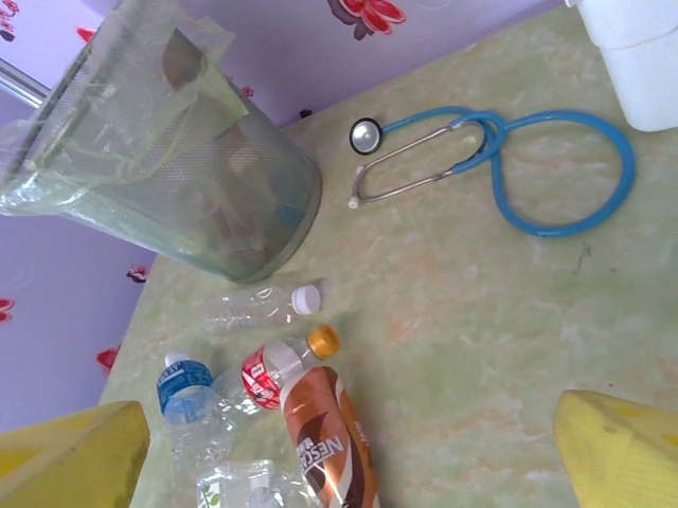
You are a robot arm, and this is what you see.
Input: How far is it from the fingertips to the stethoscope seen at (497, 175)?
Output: approx. 34 centimeters
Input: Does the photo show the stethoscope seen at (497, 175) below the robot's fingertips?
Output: no
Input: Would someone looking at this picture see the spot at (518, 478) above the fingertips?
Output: no
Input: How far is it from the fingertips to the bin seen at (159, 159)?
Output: approx. 35 centimeters
